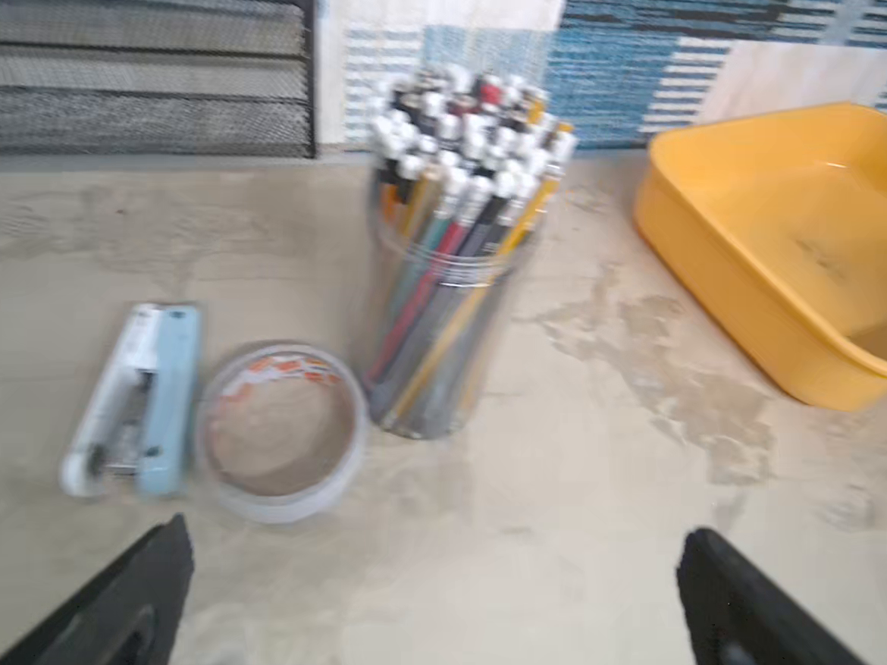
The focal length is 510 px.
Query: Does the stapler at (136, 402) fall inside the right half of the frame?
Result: No.
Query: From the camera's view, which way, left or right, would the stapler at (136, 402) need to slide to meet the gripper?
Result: Right.
